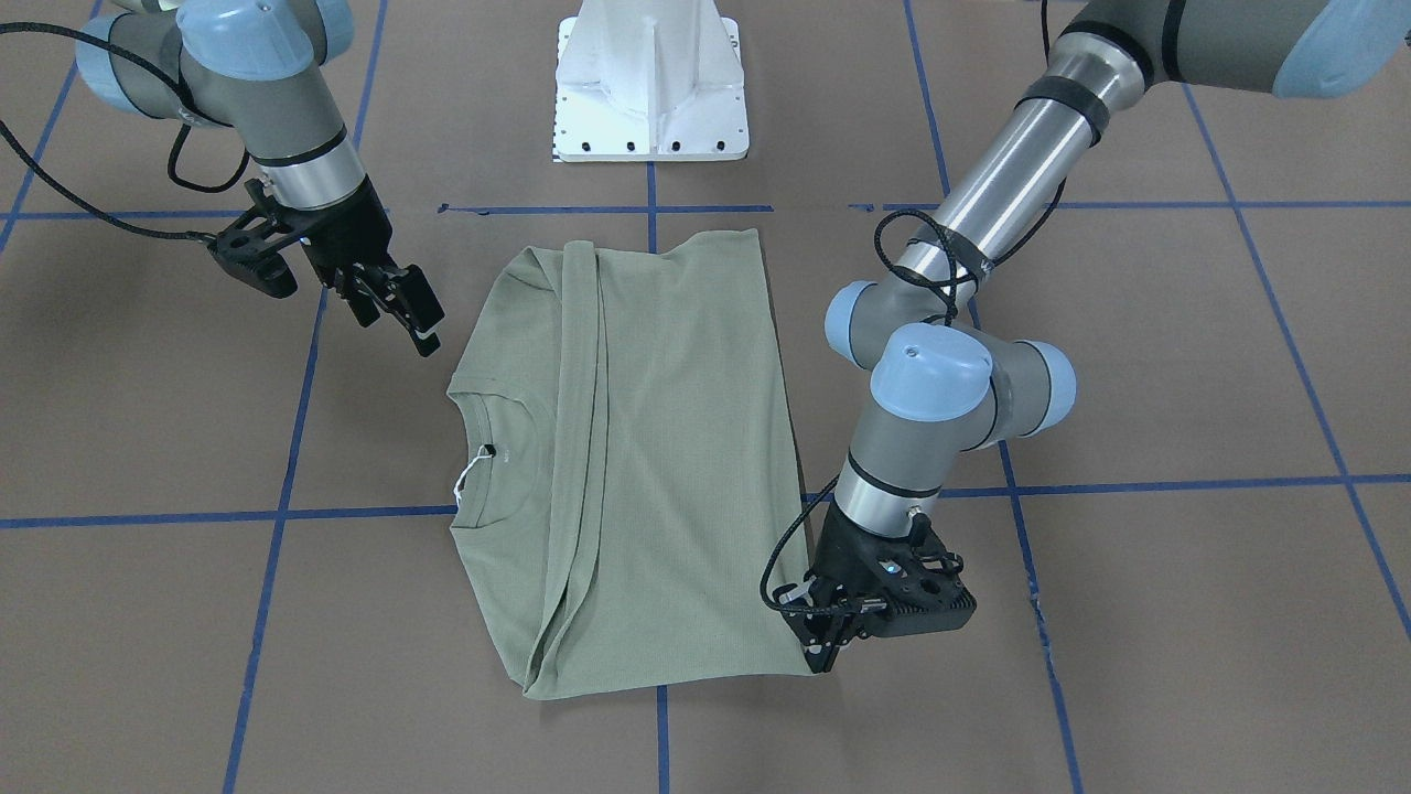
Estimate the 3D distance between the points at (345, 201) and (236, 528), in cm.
40.3
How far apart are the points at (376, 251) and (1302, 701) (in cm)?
100.4
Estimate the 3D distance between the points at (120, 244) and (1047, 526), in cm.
115.2
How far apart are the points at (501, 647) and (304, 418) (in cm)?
34.9
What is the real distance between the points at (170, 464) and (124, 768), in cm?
30.0
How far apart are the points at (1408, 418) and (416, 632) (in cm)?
117.1
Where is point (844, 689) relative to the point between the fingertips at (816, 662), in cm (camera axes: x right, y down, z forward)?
3.6, 4.6, 5.4
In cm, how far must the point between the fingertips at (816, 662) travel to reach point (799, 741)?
9.6
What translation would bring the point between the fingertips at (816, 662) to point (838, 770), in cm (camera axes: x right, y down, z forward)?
2.5, 11.2, 2.6
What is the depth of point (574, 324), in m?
0.90
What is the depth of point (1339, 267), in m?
1.01
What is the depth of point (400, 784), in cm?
71.0
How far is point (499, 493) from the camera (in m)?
0.82
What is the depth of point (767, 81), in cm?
110.3
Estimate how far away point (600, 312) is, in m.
0.92
